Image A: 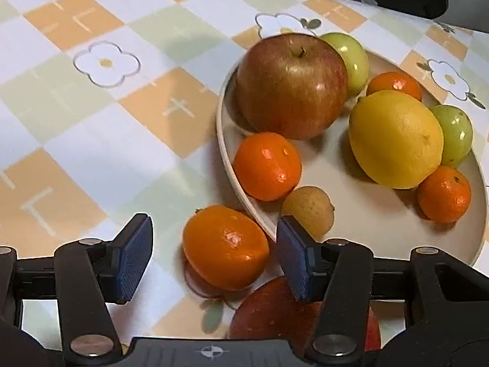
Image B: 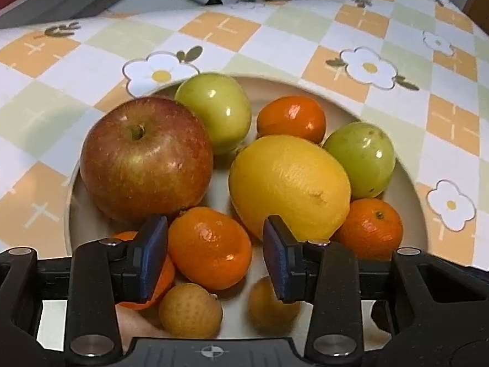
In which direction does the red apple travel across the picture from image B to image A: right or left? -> Right
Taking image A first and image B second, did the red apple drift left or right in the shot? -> Left
